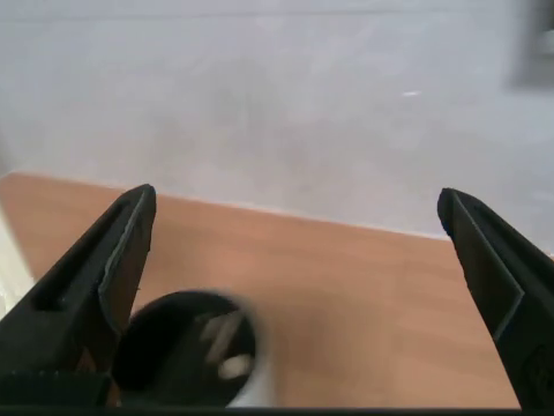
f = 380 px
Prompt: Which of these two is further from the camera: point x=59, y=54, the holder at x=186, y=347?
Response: Point x=59, y=54.

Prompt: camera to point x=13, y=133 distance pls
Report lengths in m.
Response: 1.011 m.

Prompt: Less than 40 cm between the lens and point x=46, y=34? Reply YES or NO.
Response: NO.

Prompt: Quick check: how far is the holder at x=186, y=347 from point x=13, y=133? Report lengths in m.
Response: 0.963 m.

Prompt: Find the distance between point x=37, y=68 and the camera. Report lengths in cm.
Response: 86.0 cm.

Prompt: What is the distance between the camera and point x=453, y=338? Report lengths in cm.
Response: 58.8 cm.

